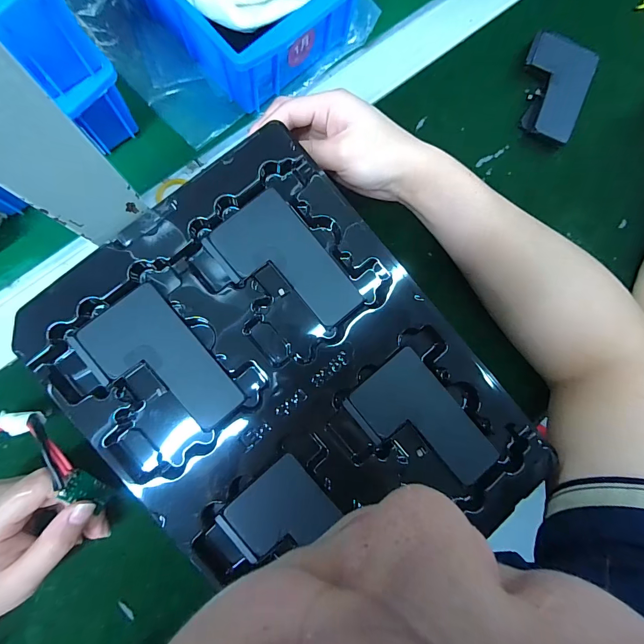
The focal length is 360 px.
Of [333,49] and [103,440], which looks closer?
[103,440]

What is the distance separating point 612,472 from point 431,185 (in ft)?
0.71

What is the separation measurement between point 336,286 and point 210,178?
10.5 cm

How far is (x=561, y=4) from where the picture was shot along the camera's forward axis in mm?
350

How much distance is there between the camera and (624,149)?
0.33 m

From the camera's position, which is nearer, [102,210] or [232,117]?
[102,210]

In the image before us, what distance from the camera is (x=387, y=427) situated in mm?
229

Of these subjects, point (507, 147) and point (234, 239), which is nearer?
point (234, 239)

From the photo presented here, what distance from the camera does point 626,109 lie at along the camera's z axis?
34.3 cm

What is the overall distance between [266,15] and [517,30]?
9.48 inches

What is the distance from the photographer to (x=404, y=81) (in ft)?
1.06

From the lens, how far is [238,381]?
224 millimetres

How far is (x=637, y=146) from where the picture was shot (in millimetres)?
330

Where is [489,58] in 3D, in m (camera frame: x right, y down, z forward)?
(0.155, -0.245, 0.336)

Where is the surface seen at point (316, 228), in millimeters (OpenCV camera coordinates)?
(-4, -61, 233)

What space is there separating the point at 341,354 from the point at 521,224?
0.525 ft

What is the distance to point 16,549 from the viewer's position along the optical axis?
0.20 m

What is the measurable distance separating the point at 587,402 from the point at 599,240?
0.545 ft

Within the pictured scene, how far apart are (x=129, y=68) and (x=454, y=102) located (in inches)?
11.07

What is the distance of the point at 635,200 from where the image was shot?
323mm

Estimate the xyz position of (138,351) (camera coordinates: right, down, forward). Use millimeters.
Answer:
(-113, 18, 220)
